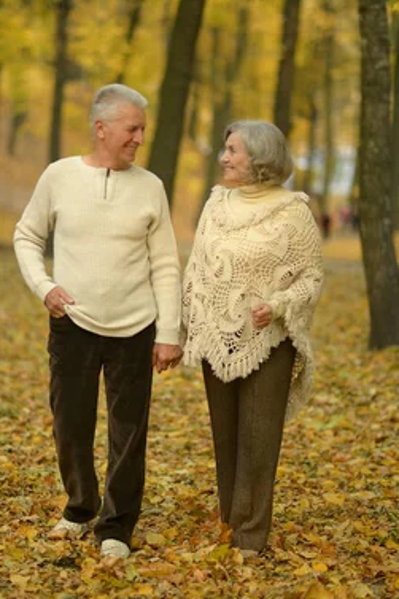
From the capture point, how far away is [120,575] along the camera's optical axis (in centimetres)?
588

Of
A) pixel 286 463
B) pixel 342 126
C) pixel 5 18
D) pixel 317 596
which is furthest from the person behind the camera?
pixel 342 126

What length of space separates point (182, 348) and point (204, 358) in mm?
127

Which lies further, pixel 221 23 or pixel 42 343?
pixel 221 23

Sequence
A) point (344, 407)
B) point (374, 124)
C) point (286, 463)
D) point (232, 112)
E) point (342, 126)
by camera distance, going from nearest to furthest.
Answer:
point (286, 463) → point (344, 407) → point (374, 124) → point (232, 112) → point (342, 126)

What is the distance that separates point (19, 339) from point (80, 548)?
7.46 meters

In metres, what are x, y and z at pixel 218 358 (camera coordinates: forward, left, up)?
(5.97, -0.09, -0.28)

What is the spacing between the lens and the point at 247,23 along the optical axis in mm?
35877

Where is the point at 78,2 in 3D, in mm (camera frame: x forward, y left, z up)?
(39655, 3866, 9523)

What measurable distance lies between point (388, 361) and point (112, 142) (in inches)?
263

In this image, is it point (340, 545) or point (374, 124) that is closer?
point (340, 545)

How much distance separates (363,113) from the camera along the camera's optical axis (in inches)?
473

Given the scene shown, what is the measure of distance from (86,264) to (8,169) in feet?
145

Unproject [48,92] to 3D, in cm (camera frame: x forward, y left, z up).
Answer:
(4262, 519, 711)

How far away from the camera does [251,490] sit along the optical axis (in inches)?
243

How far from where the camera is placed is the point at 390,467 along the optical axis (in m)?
8.10

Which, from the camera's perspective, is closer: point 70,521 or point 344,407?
point 70,521

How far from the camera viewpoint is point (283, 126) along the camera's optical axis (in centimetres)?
1989

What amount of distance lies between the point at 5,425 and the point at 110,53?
931 inches

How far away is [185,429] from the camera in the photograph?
950cm

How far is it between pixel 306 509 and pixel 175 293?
1.81 meters

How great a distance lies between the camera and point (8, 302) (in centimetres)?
1648

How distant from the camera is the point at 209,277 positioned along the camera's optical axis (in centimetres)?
598
